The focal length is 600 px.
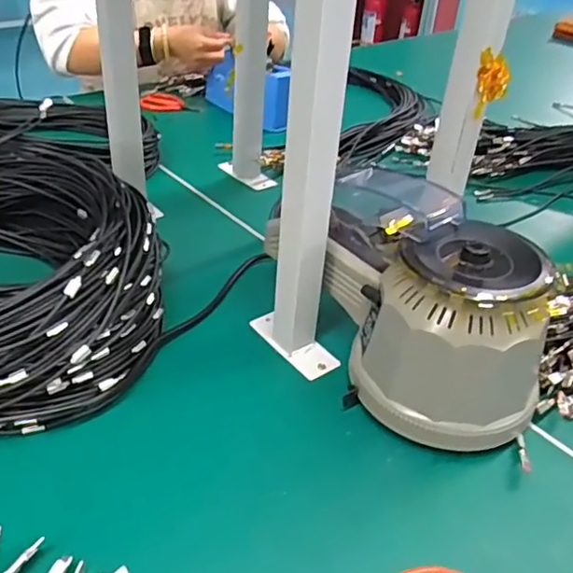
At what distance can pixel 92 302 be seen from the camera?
1.598ft

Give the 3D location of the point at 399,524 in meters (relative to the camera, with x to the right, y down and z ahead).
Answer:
(0.083, 0.176, 0.440)

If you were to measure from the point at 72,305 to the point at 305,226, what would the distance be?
198 millimetres

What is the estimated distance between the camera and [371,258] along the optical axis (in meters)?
0.534

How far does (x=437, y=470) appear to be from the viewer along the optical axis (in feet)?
1.570

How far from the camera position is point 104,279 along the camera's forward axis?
0.496 meters

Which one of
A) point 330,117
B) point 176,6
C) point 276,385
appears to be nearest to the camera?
point 330,117

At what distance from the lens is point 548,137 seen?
1.000m

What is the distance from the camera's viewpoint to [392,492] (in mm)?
459

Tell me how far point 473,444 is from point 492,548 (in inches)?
3.20

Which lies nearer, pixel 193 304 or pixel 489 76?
pixel 489 76

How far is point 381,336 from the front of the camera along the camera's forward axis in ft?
1.620

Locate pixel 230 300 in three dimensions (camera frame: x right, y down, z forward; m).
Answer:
(-0.059, 0.014, 0.637)

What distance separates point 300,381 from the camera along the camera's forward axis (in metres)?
0.549

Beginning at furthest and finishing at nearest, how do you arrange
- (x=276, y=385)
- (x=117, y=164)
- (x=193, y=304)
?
(x=117, y=164) > (x=193, y=304) > (x=276, y=385)

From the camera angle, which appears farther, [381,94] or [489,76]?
[381,94]

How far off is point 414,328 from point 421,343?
0.013 meters

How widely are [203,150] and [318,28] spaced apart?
0.596m

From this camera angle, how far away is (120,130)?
0.730m

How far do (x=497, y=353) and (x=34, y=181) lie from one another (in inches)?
20.46

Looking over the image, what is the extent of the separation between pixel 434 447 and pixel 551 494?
0.093 metres

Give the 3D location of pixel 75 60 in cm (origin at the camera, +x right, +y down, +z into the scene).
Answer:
(-38.5, -41.2, 108.8)

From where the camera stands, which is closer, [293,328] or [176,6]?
[293,328]
